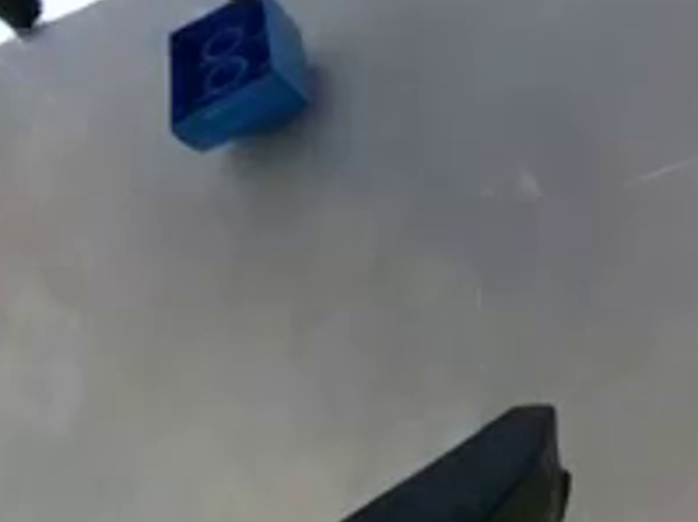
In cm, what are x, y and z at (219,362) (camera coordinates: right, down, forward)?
(-2.8, 2.3, 27.7)

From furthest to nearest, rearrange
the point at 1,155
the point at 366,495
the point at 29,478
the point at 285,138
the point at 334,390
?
the point at 1,155 > the point at 285,138 > the point at 29,478 > the point at 334,390 > the point at 366,495

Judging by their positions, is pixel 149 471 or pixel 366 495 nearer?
pixel 366 495

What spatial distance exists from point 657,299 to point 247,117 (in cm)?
13.8

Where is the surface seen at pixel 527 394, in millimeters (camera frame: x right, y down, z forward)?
(34, 26, 220)

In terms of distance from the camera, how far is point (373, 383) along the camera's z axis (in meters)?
0.245

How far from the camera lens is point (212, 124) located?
315 millimetres

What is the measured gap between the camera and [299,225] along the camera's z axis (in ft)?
0.966

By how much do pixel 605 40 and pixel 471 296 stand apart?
0.259 ft

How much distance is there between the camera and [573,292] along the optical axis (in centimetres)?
23.0

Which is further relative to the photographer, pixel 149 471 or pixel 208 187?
pixel 208 187

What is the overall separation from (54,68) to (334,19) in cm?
11.8

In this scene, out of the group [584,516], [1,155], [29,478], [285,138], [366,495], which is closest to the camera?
[584,516]

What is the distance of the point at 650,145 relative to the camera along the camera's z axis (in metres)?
0.245

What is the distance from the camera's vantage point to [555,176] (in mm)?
256

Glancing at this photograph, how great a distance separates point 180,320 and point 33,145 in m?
0.124

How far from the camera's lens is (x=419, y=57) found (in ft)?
1.030

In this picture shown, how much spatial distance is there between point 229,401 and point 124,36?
7.22 inches

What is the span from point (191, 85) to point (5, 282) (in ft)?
0.254

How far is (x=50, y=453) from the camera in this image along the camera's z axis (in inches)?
11.33

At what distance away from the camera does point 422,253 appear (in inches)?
10.35

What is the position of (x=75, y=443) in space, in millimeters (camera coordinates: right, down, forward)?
(-60, 42, 285)

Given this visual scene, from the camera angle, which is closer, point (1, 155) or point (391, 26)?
point (391, 26)
